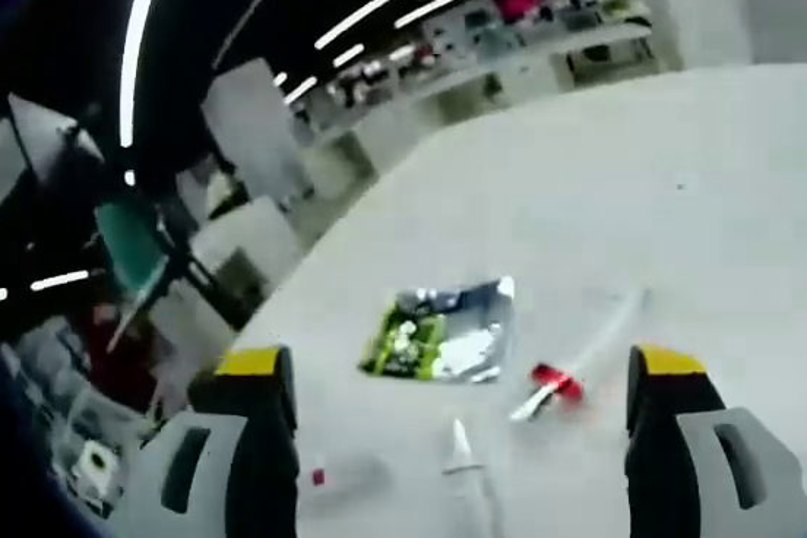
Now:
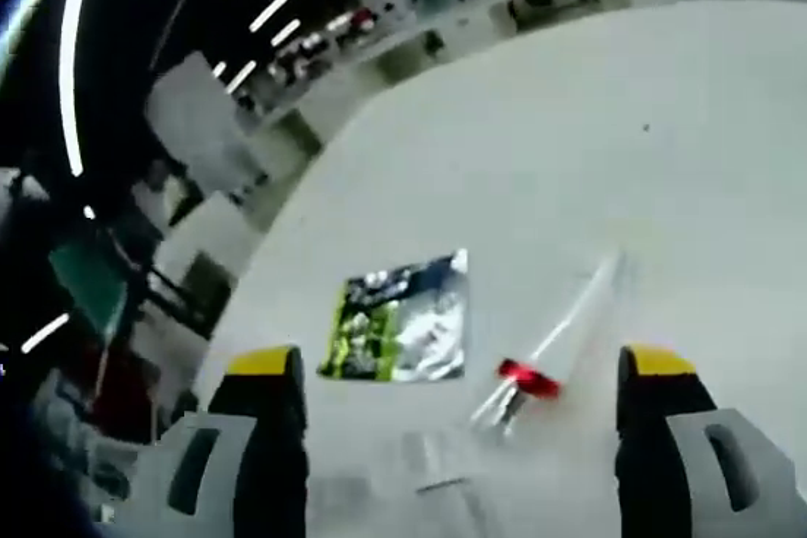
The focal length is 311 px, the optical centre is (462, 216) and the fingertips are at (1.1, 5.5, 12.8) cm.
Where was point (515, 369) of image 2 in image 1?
[546, 374]
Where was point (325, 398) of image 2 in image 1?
[362, 392]
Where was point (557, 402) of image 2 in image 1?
[583, 408]
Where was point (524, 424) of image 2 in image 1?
[550, 425]
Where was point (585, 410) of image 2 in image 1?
[607, 416]
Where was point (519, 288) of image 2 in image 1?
[559, 313]
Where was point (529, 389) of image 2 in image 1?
[562, 390]
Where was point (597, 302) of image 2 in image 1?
[626, 327]
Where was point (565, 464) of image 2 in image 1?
[583, 462]
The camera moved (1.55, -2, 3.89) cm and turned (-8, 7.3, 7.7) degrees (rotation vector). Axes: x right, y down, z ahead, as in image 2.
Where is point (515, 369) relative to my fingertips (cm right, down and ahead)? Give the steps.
Same point in image 1: (546, 374)
Lens distortion: significant, but it mostly cancels in the depth
Corrected for the turn = (546, 374) rotated by (8, -7.3, -7.7) degrees = (517, 310)
Parallax in y = 310 - 369 = -59 px
Pixels from centre = 310 - 216 = 94 px
Depth = (focal length * move down - pixels from centre * move ahead) / parallax = (311 * (-2) - 94 * 3.89) / (-59) = (-622 - 365.66) / (-59) = -987.66 / (-59) = 16.7 cm
Right of the camera: about 3.2 cm
Down from the camera: about 9.1 cm
From the fingertips = (right, down, depth) - fingertips = (3.2, 9.1, 16.7) - (1.1, 5.5, 12.8) = (2.1, 3.6, 3.9) cm
Between the fingers? no
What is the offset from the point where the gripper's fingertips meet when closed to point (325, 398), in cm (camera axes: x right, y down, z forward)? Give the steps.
Same point in image 1: (362, 392)
Lens distortion: too large to triangulate
Depth by eye: about 24.1 cm
Right of the camera: about -13.2 cm
Down from the camera: about 17.6 cm
From the fingertips = (right, down, depth) - fingertips = (-13.2, 17.6, 24.1) - (1.1, 5.5, 12.8) = (-14.3, 12.1, 11.3) cm
Between the fingers? no
